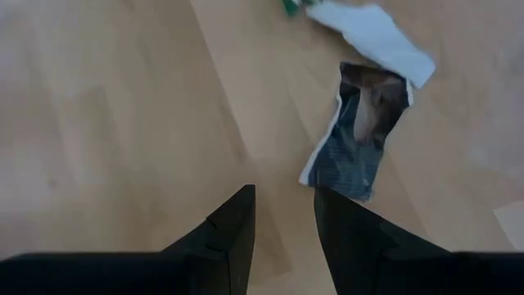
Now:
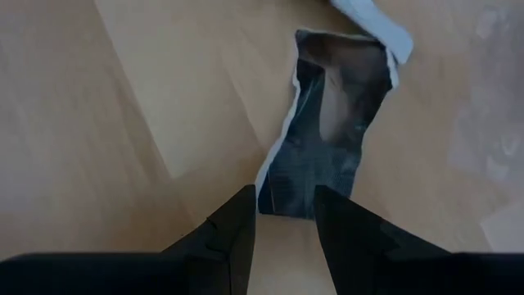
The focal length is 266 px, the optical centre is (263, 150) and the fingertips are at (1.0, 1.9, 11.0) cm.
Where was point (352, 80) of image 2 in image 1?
[380, 98]
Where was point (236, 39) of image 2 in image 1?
[296, 67]
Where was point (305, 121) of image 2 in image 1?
[344, 126]
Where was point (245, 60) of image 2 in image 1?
[302, 81]
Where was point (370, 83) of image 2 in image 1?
[393, 102]
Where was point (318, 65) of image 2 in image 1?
[355, 86]
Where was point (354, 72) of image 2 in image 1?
[381, 93]
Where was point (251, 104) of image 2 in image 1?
[306, 111]
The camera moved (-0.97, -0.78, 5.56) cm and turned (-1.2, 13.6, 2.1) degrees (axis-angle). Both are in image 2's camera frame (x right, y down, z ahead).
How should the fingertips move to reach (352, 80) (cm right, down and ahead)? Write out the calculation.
In image 1: (380, 98)
Lens distortion: small
With the camera's turn undone = (380, 98) rotated by (1.2, -13.6, -2.1) degrees = (309, 93)
Shift in x = 309 − 352 = -43 px
Pixels from centre = 309 − 263 = 46 px
Depth = (focal length × move right − pixels from centre × move ahead) / shift = (266 × (-0.97) − 46 × 5.56) / (-43) = (-258.02 − 255.76) / (-43) = -513.78 / (-43) = 11.9 cm
Right of the camera = (x − centre x) × depth / focal length = (352 − 263) × 11.9 / 266 = 4.0 cm
Down from the camera = (y − centre y) × depth / focal length = (80 − 150) × 11.9 / 266 = -3.1 cm
Offset = (right, down, depth) − fingertips = (4.0, -3.1, 11.9) − (1.0, 1.9, 11.0) = (3.0, -5.0, 0.9) cm
Between the fingers? no
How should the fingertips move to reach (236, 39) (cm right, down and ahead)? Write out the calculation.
In image 1: (296, 67)
Lens distortion: small
With the camera's turn undone = (296, 67) rotated by (1.2, -13.6, -2.1) degrees = (229, 61)
Shift in y = 61 − 39 = 22 px
Pixels from centre = 61 − 150 = -89 px
Depth = (focal length × move down − pixels from centre × move ahead) / shift = (266 × (-0.78) − (-89) × 5.56) / 22 = (-207.48 − (-494.84)) / 22 = 287.36 / 22 = 13.1 cm
Right of the camera = (x − centre x) × depth / focal length = (236 − 263) × 13.1 / 266 = -1.3 cm
Down from the camera = (y − centre y) × depth / focal length = (39 − 150) × 13.1 / 266 = -5.5 cm
Offset = (right, down, depth) − fingertips = (-1.3, -5.5, 13.1) − (1.0, 1.9, 11.0) = (-2.3, -7.4, 2.1) cm
Between the fingers? no
